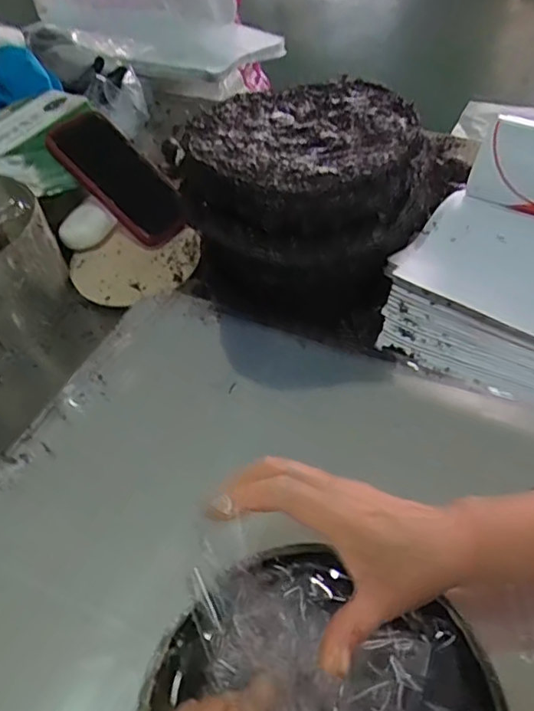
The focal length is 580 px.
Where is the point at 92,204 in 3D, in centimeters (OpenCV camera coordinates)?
(-19.9, -17.2, 67.2)

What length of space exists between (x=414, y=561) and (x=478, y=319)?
10.46 inches

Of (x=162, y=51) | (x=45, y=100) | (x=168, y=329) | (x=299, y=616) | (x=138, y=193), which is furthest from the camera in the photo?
(x=162, y=51)

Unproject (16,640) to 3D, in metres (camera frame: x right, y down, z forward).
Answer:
(-0.165, 0.188, 0.378)

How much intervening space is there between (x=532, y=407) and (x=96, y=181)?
492mm

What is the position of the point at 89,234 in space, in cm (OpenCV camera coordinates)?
(-19.9, -13.5, 65.8)

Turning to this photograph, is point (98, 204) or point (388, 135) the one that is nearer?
point (388, 135)

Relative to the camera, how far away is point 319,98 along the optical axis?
573mm

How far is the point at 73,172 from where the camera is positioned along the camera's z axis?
63.7 cm

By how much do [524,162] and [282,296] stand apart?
0.891 ft

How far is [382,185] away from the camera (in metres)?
0.469

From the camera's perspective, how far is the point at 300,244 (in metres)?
0.480

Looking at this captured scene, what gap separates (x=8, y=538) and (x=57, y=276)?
0.287 metres

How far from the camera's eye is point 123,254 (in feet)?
2.123

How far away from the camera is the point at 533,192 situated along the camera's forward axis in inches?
22.75

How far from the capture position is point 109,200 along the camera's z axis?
0.638 m

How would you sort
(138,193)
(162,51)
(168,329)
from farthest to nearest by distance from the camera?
(162,51) → (138,193) → (168,329)

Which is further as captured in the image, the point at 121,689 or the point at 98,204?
the point at 98,204

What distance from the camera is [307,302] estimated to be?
0.535 m

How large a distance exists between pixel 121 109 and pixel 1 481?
59.6 centimetres

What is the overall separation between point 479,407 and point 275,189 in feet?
0.778

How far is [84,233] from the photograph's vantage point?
0.663 m

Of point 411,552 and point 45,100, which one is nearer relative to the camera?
point 411,552
